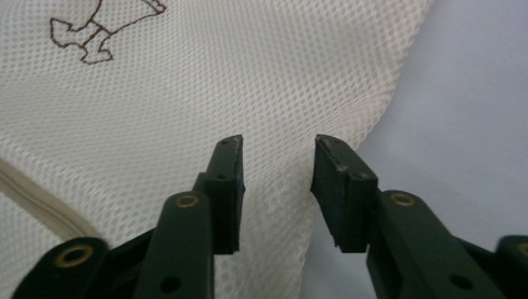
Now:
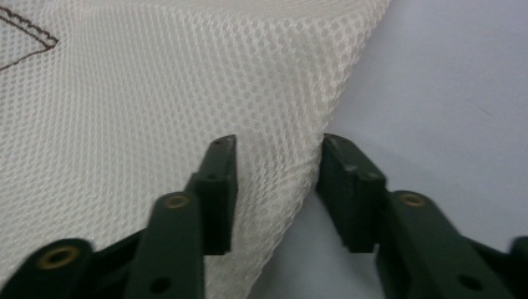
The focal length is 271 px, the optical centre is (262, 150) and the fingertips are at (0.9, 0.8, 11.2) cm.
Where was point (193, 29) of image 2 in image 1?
[276, 3]
